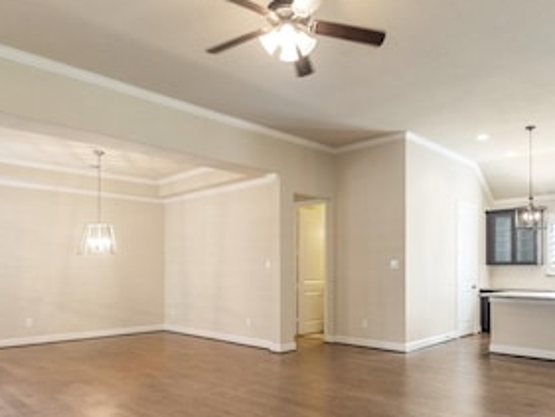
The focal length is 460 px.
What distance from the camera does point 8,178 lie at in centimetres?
795

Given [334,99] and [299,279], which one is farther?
[299,279]

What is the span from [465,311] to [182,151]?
5.54 m

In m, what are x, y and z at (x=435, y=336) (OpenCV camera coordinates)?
(2.56, 2.08, 6.98)

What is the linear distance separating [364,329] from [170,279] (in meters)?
4.30

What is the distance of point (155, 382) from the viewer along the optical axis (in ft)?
16.5

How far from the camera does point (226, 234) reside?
323 inches

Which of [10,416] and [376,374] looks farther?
[376,374]

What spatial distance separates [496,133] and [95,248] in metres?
6.41

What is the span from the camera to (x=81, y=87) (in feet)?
16.0

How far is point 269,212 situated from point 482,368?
380cm

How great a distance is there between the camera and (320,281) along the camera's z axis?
8.87 metres

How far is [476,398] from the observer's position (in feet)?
13.2

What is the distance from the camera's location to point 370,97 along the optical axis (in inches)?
213

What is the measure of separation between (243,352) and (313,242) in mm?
2952

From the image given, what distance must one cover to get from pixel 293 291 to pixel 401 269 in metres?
1.67

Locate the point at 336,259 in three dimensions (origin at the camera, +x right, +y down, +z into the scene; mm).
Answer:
(1023, 893, 7493)

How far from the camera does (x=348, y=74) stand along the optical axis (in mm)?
4777

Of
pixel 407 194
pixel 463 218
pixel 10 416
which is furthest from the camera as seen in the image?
pixel 463 218

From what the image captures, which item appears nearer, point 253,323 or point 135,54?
point 135,54

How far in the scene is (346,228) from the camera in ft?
24.3

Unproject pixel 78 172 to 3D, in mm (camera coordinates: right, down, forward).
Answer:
(-3420, -531, 8630)

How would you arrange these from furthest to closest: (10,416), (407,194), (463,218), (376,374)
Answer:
(463,218)
(407,194)
(376,374)
(10,416)
